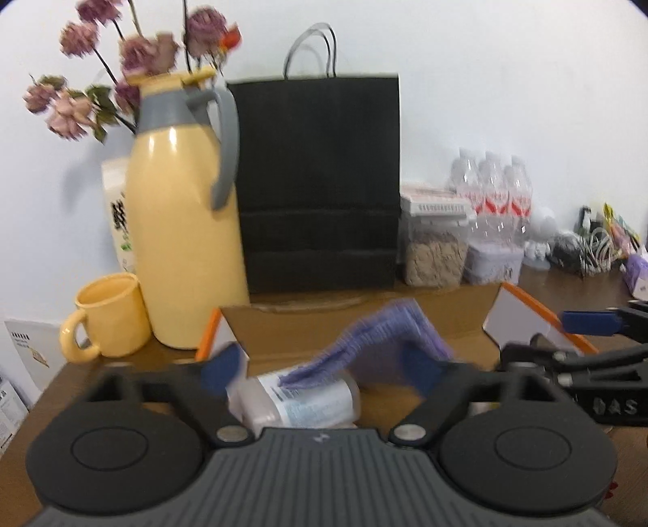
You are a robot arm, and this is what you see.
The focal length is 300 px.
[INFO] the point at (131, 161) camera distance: 269 mm
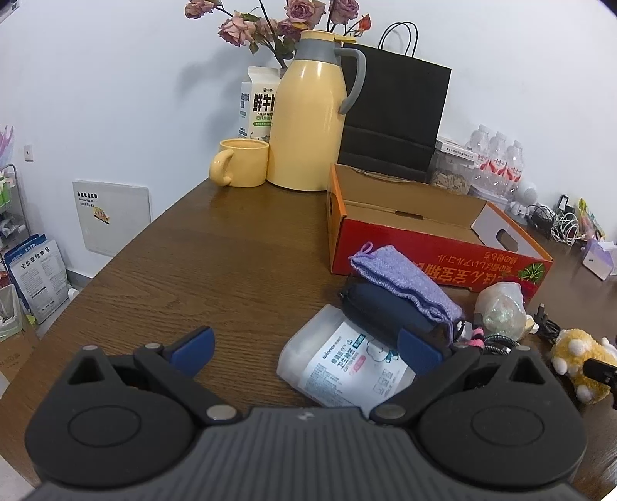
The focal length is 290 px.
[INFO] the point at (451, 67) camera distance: 563 mm
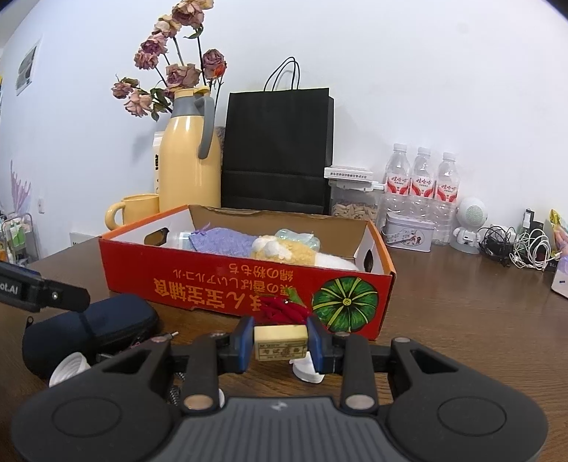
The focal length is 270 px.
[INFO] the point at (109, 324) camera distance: 192 mm
